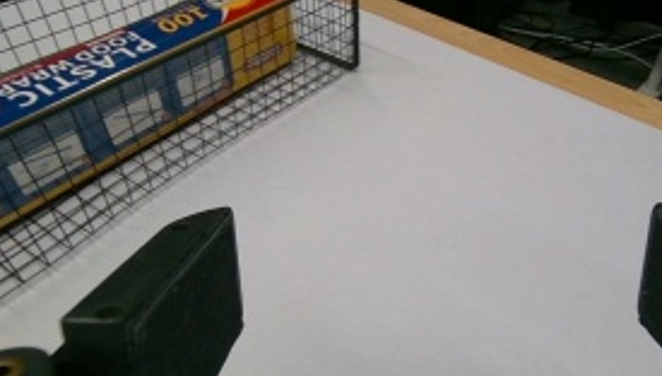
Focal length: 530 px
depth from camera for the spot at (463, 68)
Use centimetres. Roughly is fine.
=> I'd estimate 42 cm.
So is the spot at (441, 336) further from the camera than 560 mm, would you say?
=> no
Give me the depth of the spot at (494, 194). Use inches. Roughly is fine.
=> 12 in or so.
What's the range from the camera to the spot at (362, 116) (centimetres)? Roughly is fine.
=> 38 cm from the camera.
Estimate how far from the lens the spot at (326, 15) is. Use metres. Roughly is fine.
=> Its depth is about 0.49 m.
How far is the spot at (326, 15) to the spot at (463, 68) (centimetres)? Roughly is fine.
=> It comes to 14 cm.
